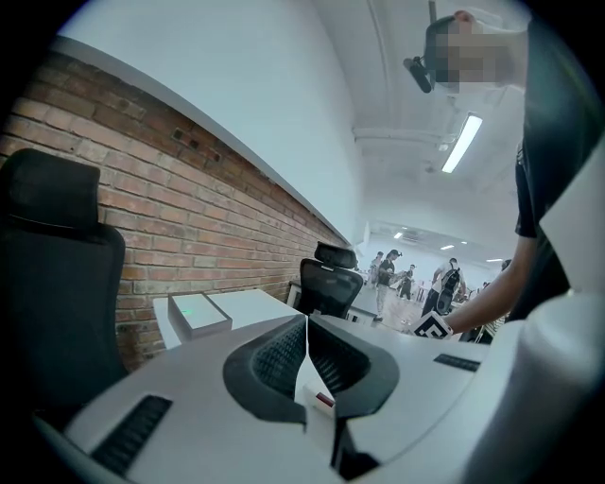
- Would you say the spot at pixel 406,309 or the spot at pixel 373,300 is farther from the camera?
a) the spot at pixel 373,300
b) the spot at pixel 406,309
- b) the spot at pixel 406,309
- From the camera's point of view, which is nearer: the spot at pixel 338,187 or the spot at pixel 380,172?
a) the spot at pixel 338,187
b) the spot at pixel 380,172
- a) the spot at pixel 338,187
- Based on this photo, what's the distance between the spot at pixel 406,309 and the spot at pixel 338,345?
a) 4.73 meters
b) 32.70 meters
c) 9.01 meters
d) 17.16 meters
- a) 4.73 meters
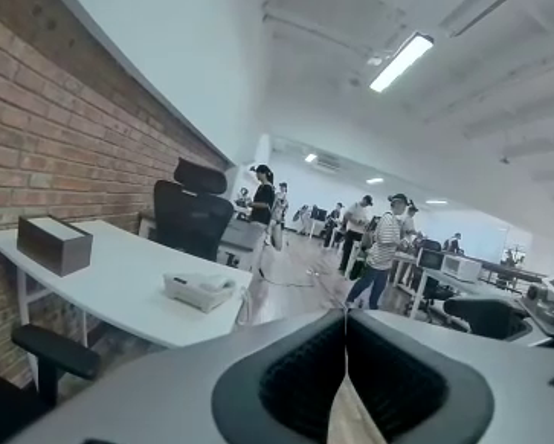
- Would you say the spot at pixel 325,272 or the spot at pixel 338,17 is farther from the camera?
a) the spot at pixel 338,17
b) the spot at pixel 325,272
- b) the spot at pixel 325,272
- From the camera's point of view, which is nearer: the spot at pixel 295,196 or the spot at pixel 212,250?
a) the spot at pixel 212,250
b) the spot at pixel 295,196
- a) the spot at pixel 212,250
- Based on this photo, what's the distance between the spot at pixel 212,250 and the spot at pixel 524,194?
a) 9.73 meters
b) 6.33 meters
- b) 6.33 meters
